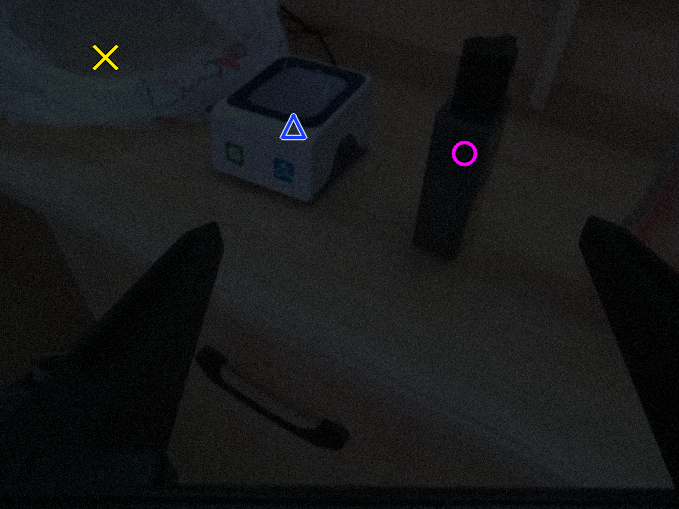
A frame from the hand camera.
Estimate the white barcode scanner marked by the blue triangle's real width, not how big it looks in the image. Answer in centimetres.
13.3
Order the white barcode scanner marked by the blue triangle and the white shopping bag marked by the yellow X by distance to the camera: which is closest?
white barcode scanner
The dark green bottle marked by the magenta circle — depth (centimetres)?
27.3
